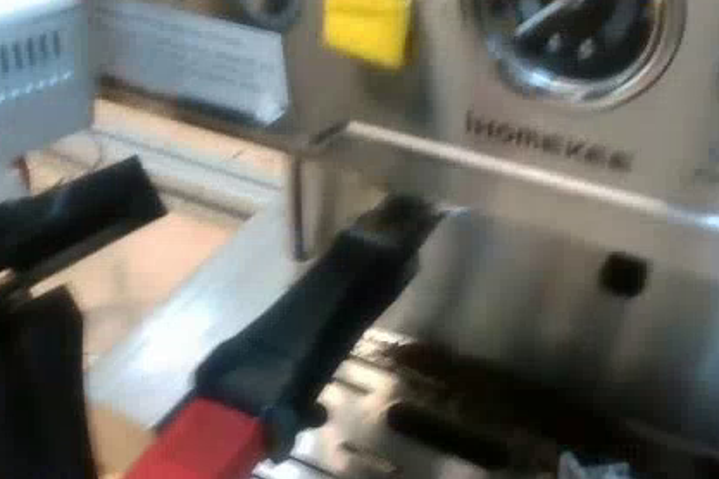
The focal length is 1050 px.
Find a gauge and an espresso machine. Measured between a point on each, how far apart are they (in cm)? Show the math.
Gauge: pixel (575, 6), depth ~ 21.8 cm
Espresso machine: pixel (600, 88), depth ~ 22.6 cm
Gap in the image plane ~ 1.7 cm
Depth gap = 22.6 - 21.8 = 0.8 cm
Straight-line distance = sqrt(gap in the image plane**2 + depth gap**2) = sqrt(1.7**2 + 0.8**2) = 1.9 cm
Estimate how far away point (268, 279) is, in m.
0.531
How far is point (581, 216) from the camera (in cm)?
24.8
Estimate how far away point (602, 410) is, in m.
0.438
